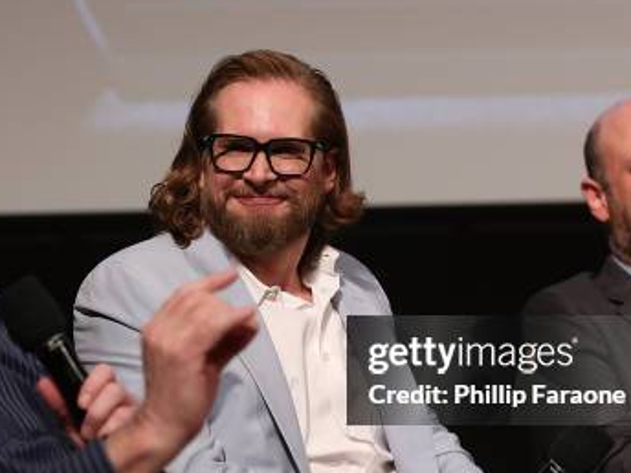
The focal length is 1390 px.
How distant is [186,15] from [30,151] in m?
0.62

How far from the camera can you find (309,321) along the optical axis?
2.93 m

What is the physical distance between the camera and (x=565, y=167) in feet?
13.8

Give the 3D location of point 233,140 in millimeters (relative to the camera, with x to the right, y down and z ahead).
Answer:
(-172, -203, 2920)

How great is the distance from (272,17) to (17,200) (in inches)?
36.8

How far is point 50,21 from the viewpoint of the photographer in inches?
161

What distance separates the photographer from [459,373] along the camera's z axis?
3.53 meters

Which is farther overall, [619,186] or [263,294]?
[619,186]

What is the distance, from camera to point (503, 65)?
13.8 ft

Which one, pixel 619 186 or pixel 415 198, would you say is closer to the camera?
pixel 619 186

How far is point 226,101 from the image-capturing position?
2.97 meters

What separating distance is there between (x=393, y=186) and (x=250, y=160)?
1.33 m

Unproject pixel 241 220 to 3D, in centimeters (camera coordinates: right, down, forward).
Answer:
(-15, -3, 289)

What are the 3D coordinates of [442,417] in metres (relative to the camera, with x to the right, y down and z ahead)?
(0.33, 0.46, 3.58)

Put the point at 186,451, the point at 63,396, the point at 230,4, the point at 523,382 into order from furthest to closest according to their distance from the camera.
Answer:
the point at 230,4, the point at 523,382, the point at 186,451, the point at 63,396

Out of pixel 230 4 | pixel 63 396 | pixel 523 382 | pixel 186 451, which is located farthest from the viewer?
pixel 230 4

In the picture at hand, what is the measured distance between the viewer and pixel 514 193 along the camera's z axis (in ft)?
13.8

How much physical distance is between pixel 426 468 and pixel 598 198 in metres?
1.02

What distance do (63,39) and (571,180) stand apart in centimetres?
157

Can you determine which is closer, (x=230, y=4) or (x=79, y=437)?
(x=79, y=437)

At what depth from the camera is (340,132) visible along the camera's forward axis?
3094 mm

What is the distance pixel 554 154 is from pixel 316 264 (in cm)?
137

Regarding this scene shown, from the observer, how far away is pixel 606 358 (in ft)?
10.8
